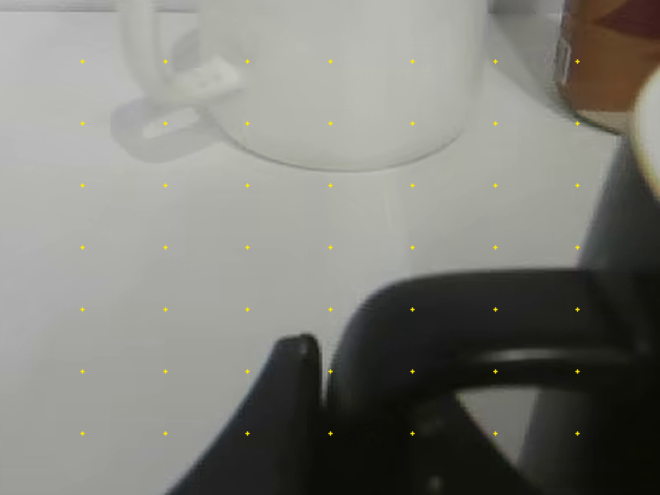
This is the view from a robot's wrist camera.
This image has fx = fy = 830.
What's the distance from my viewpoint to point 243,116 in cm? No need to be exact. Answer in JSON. {"value_cm": 24}
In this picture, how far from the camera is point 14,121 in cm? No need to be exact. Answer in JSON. {"value_cm": 26}
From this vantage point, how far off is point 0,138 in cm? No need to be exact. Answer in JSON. {"value_cm": 25}
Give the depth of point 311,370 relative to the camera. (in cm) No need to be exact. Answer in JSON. {"value_cm": 11}
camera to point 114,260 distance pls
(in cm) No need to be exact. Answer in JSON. {"value_cm": 21}
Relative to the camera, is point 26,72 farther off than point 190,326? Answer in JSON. {"value": true}
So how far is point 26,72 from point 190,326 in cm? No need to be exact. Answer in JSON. {"value_cm": 15}
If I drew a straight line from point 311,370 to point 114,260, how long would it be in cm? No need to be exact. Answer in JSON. {"value_cm": 11}
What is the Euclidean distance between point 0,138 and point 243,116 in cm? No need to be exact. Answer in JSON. {"value_cm": 8}
